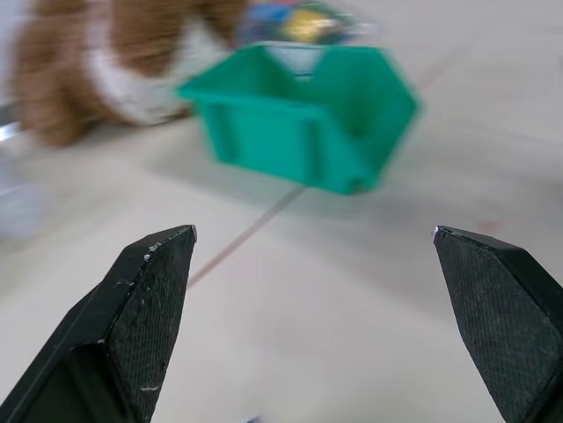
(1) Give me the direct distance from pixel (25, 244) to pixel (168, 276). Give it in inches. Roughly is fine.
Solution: 11 inches
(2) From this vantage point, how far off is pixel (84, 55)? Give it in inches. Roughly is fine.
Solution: 13 inches
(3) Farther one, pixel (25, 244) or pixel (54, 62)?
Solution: pixel (54, 62)
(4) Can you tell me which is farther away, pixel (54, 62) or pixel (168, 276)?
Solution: pixel (54, 62)
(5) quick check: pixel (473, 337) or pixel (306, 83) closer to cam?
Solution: pixel (473, 337)
